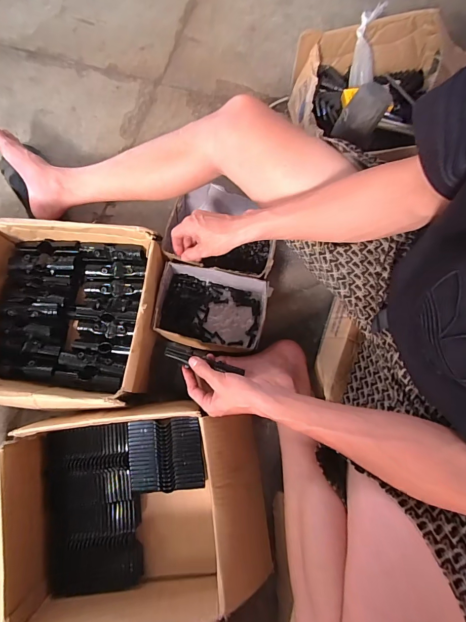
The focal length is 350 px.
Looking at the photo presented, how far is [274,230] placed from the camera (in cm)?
51.3

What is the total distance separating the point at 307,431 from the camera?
45.6 cm

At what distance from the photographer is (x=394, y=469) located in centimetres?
40.3

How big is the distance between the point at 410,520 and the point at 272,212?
40.6 cm

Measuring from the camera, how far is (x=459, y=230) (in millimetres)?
359

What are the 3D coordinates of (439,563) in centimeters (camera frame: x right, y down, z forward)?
(20.4, 25.4, 37.3)

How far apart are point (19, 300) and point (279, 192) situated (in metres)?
0.525

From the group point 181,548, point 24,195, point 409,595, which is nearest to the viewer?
point 409,595

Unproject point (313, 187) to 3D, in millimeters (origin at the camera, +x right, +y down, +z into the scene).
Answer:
(114, -184, 526)

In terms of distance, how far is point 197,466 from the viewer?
0.619m

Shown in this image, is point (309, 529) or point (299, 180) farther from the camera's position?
point (299, 180)

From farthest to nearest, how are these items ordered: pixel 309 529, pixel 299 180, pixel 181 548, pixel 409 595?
pixel 181 548
pixel 299 180
pixel 309 529
pixel 409 595

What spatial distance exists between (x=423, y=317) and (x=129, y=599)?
0.598m

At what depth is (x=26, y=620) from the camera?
0.499 m

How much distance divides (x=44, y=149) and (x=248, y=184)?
0.535m

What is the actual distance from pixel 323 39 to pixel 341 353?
639mm

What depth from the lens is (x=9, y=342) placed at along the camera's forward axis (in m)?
0.631

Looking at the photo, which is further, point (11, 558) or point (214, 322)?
point (214, 322)

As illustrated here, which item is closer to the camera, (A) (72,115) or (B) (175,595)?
(B) (175,595)

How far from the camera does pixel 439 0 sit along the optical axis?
951mm

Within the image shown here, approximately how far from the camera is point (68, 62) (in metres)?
0.823

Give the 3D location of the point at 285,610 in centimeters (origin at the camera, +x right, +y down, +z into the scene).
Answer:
(8.1, 49.3, 58.7)

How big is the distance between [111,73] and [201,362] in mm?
775
